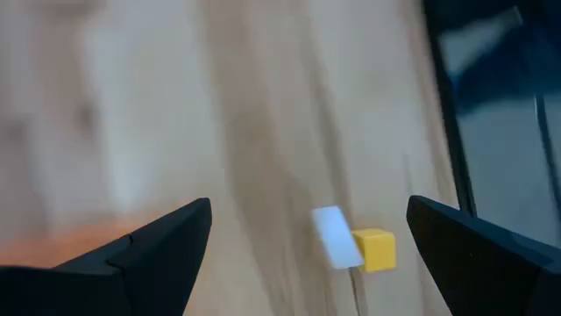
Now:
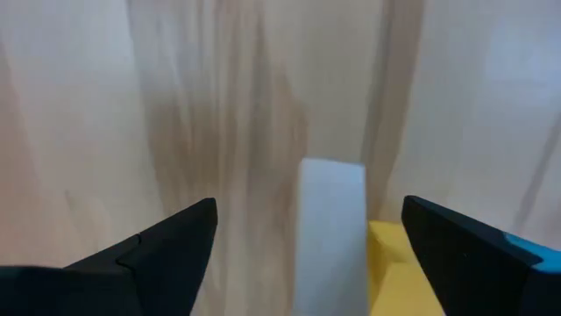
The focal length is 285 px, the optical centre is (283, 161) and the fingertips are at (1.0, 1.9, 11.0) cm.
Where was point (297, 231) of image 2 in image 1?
[321, 242]
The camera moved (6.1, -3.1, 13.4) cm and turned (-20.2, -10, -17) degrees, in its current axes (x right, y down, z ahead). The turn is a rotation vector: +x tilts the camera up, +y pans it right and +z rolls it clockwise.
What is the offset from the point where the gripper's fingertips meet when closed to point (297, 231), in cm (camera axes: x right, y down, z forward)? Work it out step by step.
In image 1: (321, 242)
Lens distortion: small
With the camera's turn undone = (321, 242) rotated by (20.2, 10, 17) degrees = (360, 156)
Disparity in y = 156 - 231 = -75 px
Pixels from centre = 156 - 161 = -5 px
Depth = (focal length * move down - pixels from centre * move ahead) / disparity = (285 * (-3.1) - (-5) * 13.4) / (-75) = (-883.5 - (-67)) / (-75) = -816.5 / (-75) = 10.9 cm
Right of the camera = (x - centre x) * depth / focal length = (297 - 283) * 10.9 / 285 = 0.5 cm
Down from the camera = (y - centre y) * depth / focal length = (231 - 161) * 10.9 / 285 = 2.7 cm
From the fingertips = (right, down, depth) - fingertips = (0.5, 2.7, 10.9) - (1.0, 1.9, 11.0) = (-0.5, 0.8, -0.1) cm
Between the fingers? yes
